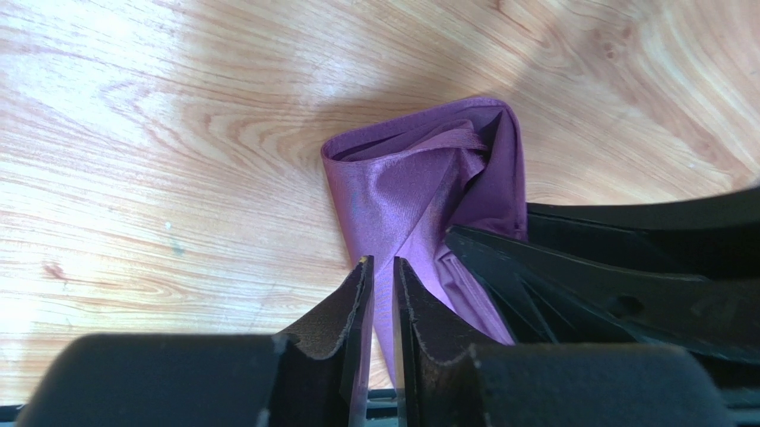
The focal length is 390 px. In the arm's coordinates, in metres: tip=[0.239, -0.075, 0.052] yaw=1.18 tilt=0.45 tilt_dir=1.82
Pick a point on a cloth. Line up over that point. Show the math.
Cloth: pixel (426, 172)
Going straight down, the gripper lands at: (358, 221)
Offset right in the picture ≈ 0.033 m
Offset up in the picture ≈ 0.018 m
Picture right, in the arm's axes = (cos(yaw), sin(yaw)) = (cos(1.18), sin(1.18)) = (0.381, 0.925)
Picture up, in the arm's axes = (-sin(yaw), cos(yaw)) = (-0.925, 0.381)
Move = offset right · picture right + offset up · picture up = 0.033 · (0.381, 0.925) + 0.018 · (-0.925, 0.381) = (-0.004, 0.037) m
Target = tip + move = (0.239, -0.075) + (-0.004, 0.037) = (0.235, -0.038) m
Length of the move = √((-0.004)² + 0.037²) = 0.037 m
Lined up before moving (within 0.02 m)? 0.037 ≥ 0.02, so no
